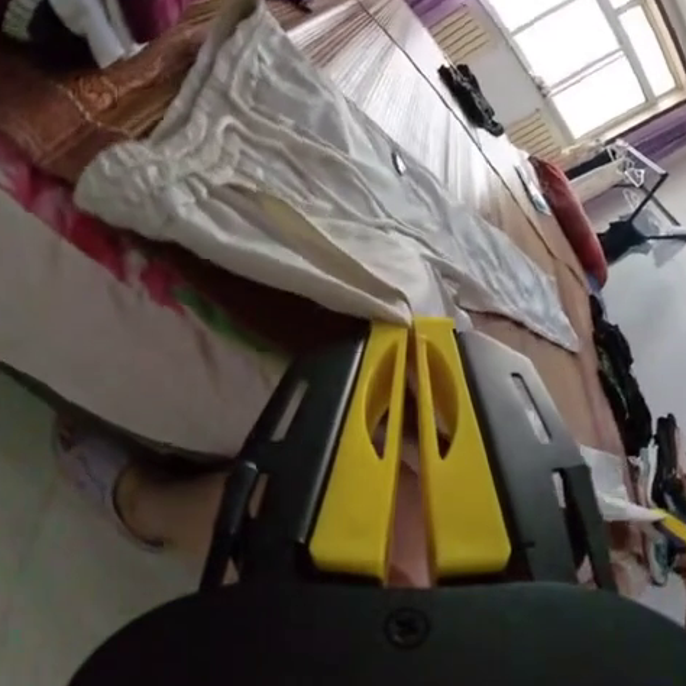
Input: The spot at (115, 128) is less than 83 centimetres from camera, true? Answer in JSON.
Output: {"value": true}
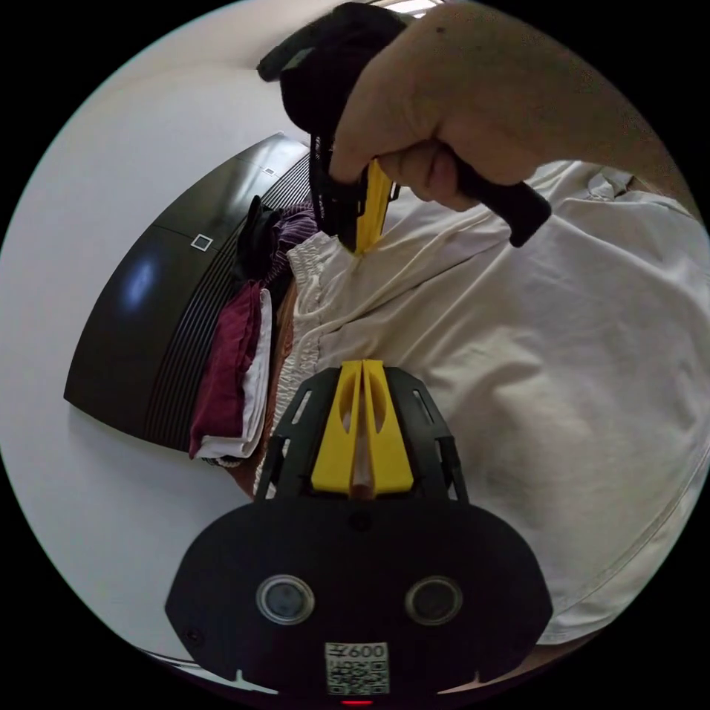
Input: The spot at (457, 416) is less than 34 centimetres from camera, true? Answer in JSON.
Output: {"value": true}
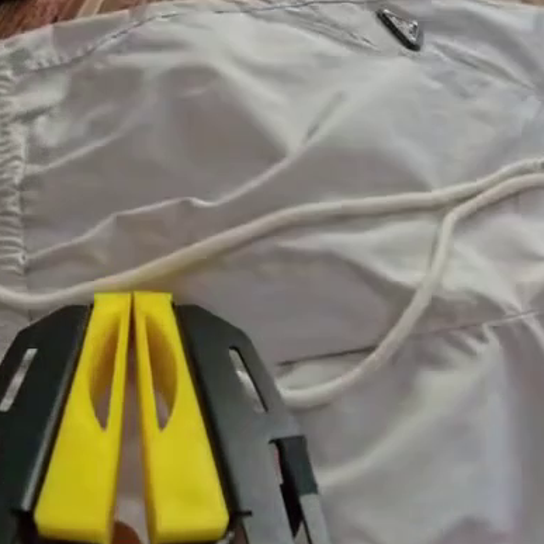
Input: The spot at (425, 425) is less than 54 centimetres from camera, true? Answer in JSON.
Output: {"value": true}
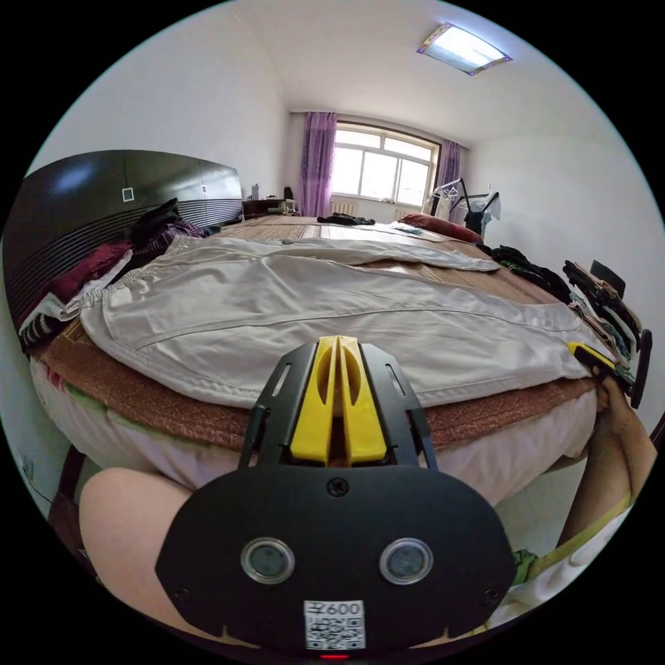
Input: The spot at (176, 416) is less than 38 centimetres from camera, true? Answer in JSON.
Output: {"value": true}
